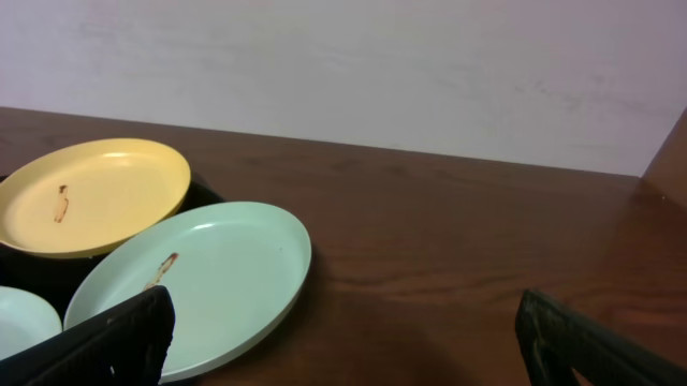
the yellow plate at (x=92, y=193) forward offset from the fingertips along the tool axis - 10.7 in.
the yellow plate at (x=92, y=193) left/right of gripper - Left.
